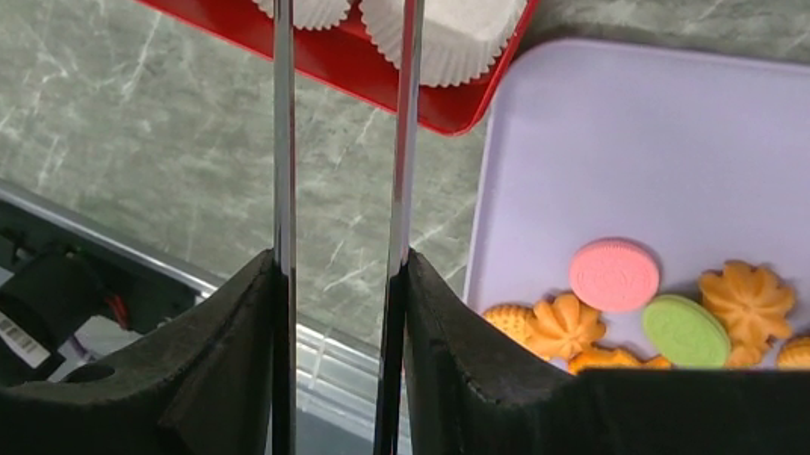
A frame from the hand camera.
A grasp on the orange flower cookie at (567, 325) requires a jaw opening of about 4.1 cm.
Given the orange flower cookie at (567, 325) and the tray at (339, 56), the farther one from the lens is the orange flower cookie.
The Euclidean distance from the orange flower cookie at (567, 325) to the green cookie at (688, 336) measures 5.9 cm.
